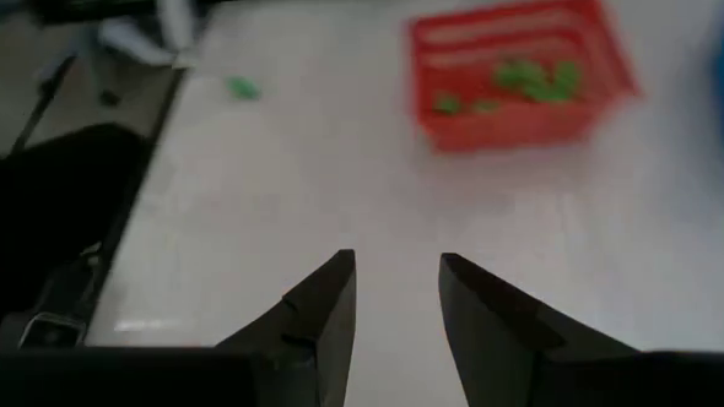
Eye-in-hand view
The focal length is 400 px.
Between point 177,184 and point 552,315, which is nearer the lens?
Point 552,315.
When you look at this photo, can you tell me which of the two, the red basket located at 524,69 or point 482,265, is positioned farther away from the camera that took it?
The red basket located at 524,69, it's more distant.
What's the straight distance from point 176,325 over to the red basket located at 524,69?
14.2 in or so.
